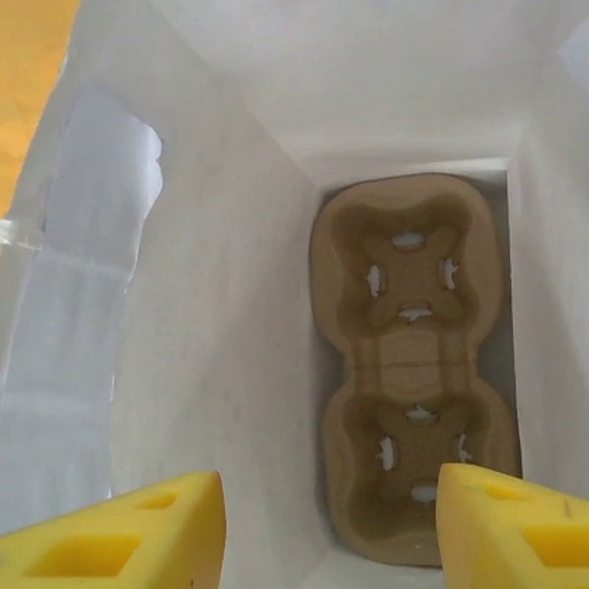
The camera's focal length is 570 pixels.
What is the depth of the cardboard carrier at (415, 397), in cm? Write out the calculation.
Physical span ≈ 21.5 cm
Edges: (398, 177), (429, 566)
Span in the image = √((429 − 398)² + (566 − 177)²) = 390 px
Distance = focal length × physical span / span in the image = 570 × 21.5 / 390 = 31.4 cm
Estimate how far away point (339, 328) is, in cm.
32.5
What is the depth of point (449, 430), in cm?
33.1
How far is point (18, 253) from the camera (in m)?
0.125
